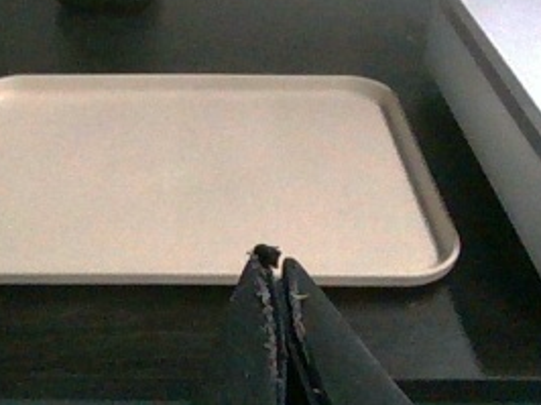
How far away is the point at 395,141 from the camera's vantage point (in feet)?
1.809

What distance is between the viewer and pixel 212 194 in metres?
0.496

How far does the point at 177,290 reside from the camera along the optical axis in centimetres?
43.0

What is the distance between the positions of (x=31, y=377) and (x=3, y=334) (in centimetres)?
3.2

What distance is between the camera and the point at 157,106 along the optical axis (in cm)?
58.2

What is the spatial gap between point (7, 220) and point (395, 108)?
273mm

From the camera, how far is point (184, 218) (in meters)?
0.476

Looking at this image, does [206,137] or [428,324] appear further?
[206,137]

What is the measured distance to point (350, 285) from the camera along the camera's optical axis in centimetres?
43.0

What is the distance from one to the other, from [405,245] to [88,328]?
0.582 ft

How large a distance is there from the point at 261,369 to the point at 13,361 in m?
0.332

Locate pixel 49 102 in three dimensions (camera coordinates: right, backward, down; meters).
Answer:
(-0.161, -0.582, -0.073)

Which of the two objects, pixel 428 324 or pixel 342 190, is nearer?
pixel 428 324

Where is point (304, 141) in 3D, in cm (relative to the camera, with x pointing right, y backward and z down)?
(2.2, -54.8, -4.2)

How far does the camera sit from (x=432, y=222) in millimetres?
476

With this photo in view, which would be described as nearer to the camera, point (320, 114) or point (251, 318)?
point (251, 318)

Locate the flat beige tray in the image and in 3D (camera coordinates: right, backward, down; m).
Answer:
(17, 200), at (-0.152, -0.484, -0.001)

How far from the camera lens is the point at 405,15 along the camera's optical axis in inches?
28.80
